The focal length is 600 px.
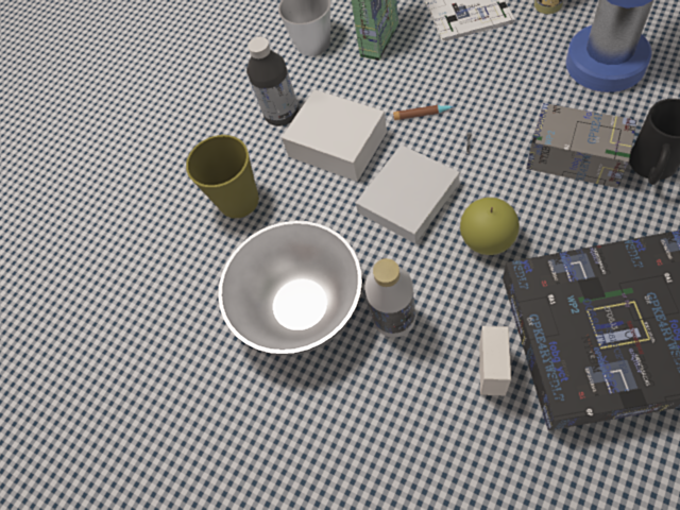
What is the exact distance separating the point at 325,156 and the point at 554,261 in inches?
14.10

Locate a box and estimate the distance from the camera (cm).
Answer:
(494,360), 68.3 cm

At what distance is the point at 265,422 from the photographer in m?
0.760

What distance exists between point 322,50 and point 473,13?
0.266 meters

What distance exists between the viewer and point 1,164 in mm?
1035

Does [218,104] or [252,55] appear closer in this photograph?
[252,55]

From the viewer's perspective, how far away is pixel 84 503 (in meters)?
0.747

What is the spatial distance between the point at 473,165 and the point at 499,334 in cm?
30.0

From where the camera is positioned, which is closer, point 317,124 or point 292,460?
point 292,460

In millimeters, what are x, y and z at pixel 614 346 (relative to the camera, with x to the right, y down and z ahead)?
(317, 106, 689)

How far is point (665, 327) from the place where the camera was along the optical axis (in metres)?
0.690

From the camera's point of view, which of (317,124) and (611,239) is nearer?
(611,239)

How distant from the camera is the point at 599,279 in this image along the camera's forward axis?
2.392 feet

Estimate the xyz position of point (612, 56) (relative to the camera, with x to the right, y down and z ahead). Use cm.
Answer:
(40.5, -29.4, 88.6)

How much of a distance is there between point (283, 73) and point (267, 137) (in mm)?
115

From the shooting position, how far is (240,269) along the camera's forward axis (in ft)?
2.677

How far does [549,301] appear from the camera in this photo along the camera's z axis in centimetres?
72.6

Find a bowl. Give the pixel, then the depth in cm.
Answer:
(290, 288), 83.8 cm

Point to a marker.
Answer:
[420, 112]

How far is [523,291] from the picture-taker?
2.417 feet
